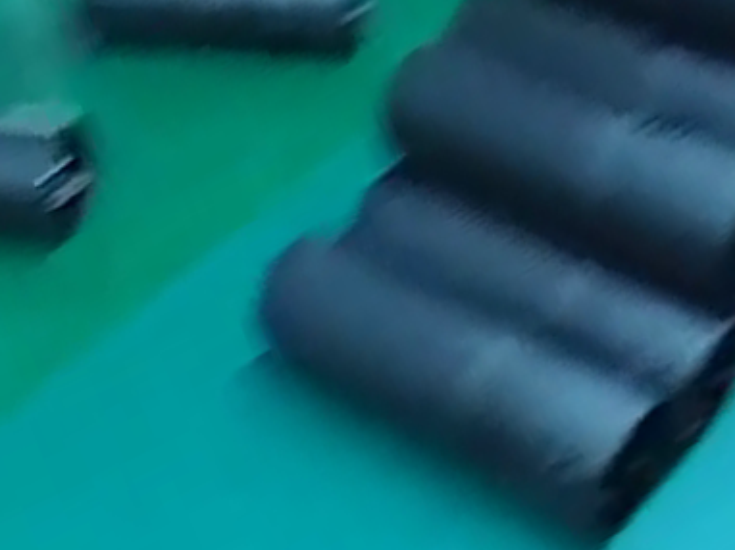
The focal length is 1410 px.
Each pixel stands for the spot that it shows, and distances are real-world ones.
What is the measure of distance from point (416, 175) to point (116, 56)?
0.918 ft

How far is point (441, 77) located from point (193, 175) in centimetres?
17.8

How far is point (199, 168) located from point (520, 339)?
9.77 inches

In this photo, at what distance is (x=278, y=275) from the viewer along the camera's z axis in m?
0.57

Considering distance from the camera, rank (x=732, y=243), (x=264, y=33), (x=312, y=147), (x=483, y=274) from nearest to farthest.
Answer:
(x=732, y=243) < (x=483, y=274) < (x=312, y=147) < (x=264, y=33)

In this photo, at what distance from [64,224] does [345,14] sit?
7.43 inches

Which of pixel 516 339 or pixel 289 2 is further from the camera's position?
pixel 289 2

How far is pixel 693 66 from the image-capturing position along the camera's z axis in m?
0.56

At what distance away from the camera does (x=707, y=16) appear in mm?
563

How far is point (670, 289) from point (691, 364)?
3.1 cm

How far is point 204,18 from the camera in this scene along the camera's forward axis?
78.4 centimetres

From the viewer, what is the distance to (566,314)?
53.9 centimetres

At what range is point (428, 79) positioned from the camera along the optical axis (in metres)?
0.59

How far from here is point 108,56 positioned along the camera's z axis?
2.637 ft

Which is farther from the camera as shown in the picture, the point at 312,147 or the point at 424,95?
the point at 312,147

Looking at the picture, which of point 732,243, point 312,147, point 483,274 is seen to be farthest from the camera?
point 312,147

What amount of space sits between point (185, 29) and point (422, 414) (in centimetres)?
33.7

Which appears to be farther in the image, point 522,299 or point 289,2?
point 289,2

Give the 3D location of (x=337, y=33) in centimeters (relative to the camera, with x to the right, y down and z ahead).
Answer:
(-1.6, -13.0, 76.2)

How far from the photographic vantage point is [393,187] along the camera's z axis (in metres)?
0.60

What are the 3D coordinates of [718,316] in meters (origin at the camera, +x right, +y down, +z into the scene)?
(0.126, 0.015, 0.514)

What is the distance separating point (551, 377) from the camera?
0.51 m

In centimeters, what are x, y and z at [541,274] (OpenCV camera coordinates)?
(6.8, 0.0, 55.3)
